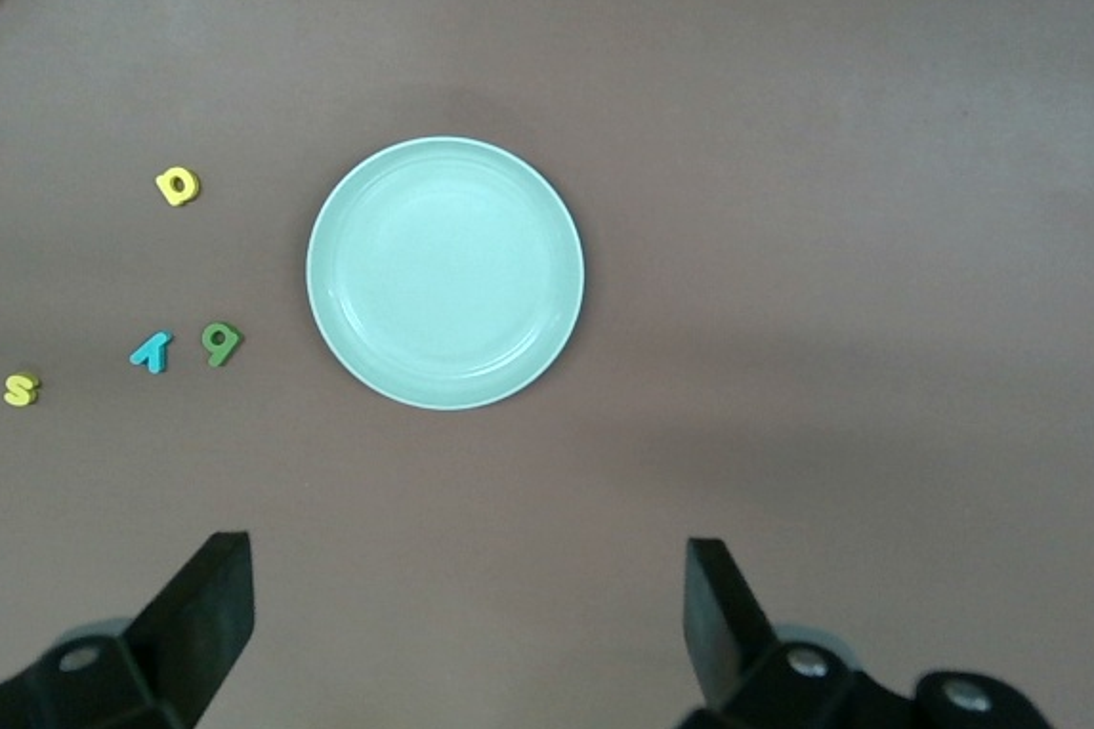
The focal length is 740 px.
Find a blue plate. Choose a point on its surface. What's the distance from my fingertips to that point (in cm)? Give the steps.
Where the fingertips would meet: pixel (475, 554), depth ~ 16.4 cm
Blue plate: pixel (445, 252), depth ~ 54.9 cm
Forward = object depth - fingertip depth = 54.9 - 16.4 = 38.5 cm
Right of the fingertips ~ -4.7 cm
Down from the fingertips ~ -8.4 cm
Straight-line distance = sqrt(forward**2 + right**2 + down**2) = sqrt(38.5**2 + (-4.7)**2 + (-8.4)**2) = 39.7 cm
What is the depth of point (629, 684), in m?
0.619
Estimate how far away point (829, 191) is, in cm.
54.8
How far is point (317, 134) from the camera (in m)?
0.537
